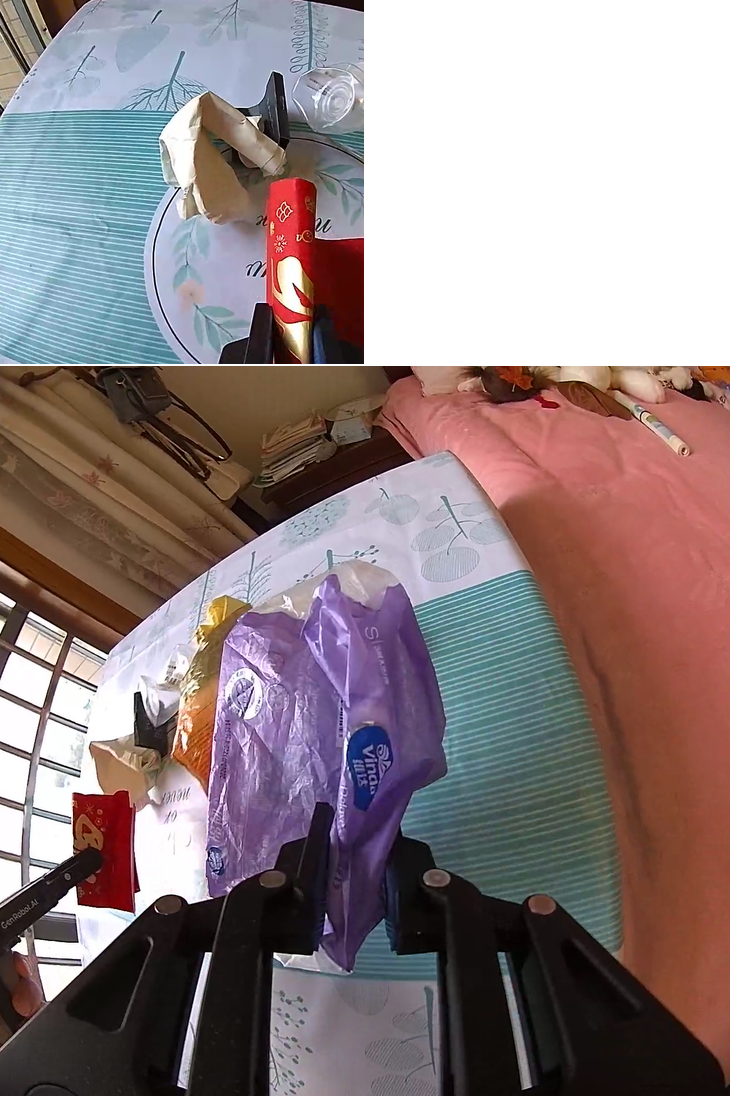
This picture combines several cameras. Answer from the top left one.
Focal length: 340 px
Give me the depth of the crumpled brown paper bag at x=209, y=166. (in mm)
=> 215
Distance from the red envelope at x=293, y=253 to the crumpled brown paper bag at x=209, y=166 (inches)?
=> 4.4
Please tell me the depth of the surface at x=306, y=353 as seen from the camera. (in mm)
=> 89
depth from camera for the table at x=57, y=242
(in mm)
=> 267
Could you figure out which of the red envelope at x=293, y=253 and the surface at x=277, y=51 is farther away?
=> surface at x=277, y=51
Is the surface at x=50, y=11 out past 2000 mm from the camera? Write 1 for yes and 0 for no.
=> 0
